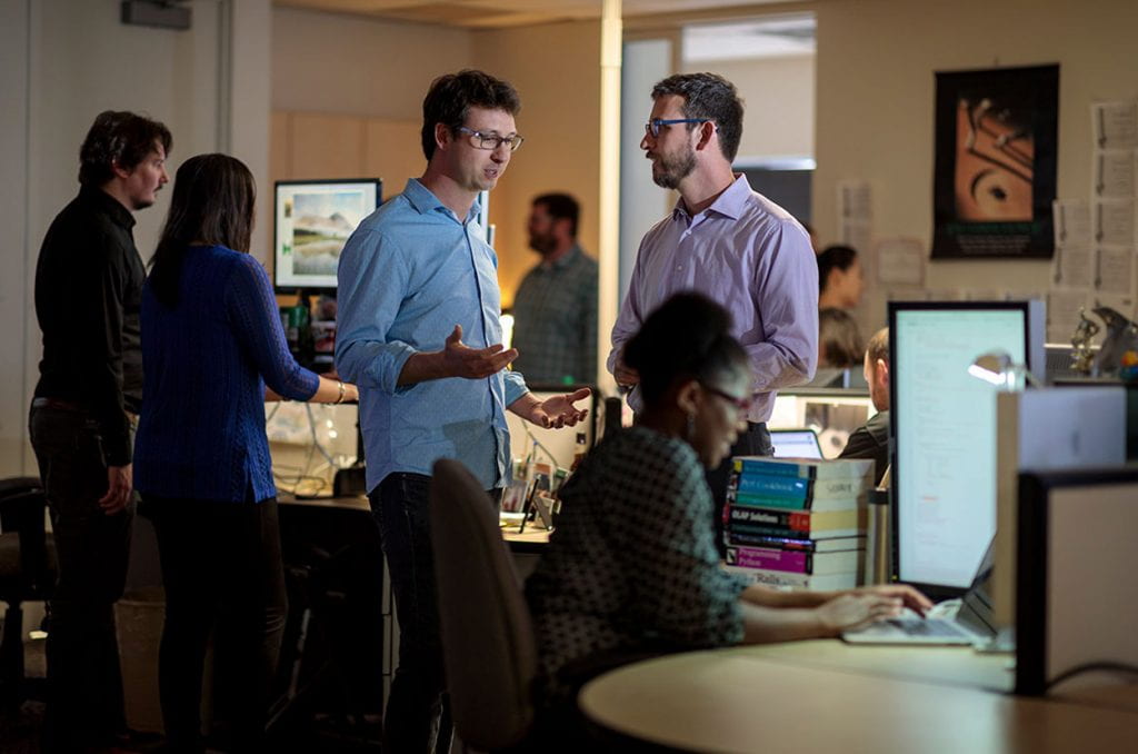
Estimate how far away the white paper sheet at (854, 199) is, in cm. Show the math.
Endpoints: (856, 182), (856, 221)
Actual span ≈ 19.6 cm
Apparent span = 221 - 182 = 39 px
Focal length ≈ 1610 px
Distance from the camera = focal length × actual span / apparent span = 1610 × 19.6 / 39 = 809.1 cm
